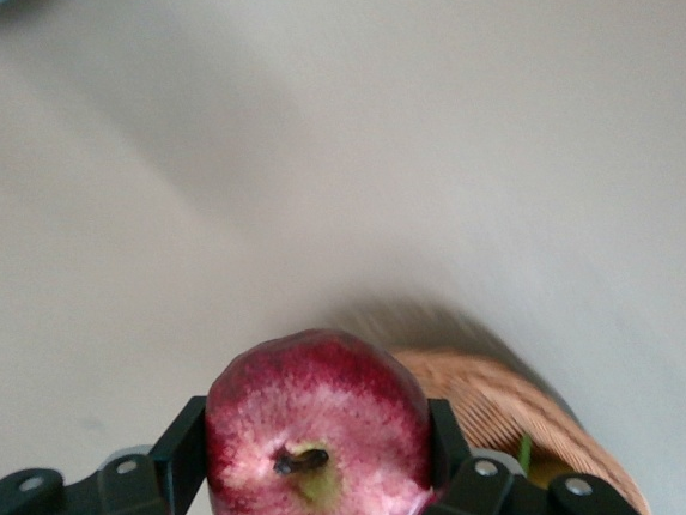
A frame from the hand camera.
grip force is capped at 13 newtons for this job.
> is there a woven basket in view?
yes, there is
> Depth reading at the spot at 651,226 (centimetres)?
about 35.1 centimeters
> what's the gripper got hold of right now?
it's holding a red apple between its black fingers.
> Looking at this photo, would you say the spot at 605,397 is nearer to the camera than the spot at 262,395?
no
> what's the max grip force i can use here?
the grip force is capped at 13 newtons.
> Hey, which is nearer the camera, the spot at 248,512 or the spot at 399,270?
the spot at 248,512
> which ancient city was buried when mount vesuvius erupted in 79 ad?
pompeii
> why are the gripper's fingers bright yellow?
they aren't yellow, the gripper's fingers are black.
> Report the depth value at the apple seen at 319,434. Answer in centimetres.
about 13.1 centimeters
